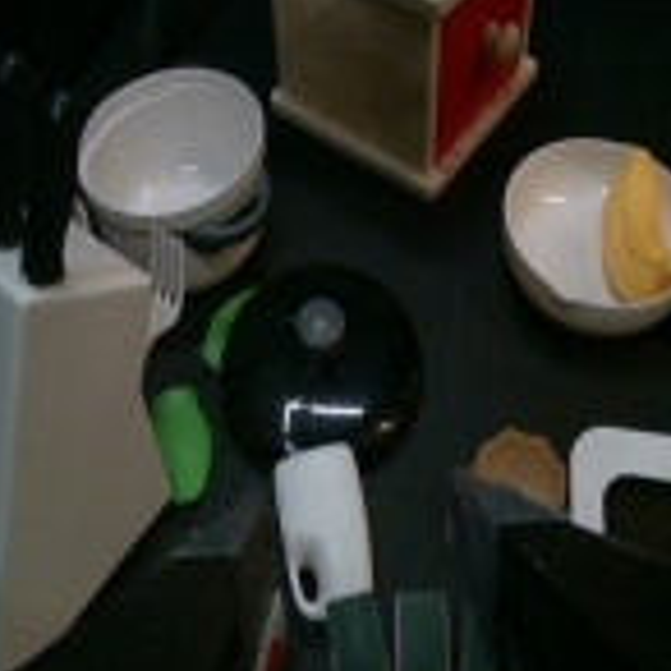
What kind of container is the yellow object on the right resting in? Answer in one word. Bowl
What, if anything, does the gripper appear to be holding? The gripper's jaws look apart, and nothing is clearly held between them.
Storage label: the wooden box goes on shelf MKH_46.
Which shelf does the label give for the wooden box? Shelf MKH_46
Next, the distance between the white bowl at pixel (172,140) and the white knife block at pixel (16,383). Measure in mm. roughly 206 millimetres
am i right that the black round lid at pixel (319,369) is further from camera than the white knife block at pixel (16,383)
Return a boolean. True
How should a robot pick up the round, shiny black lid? Grip the grey knob on top
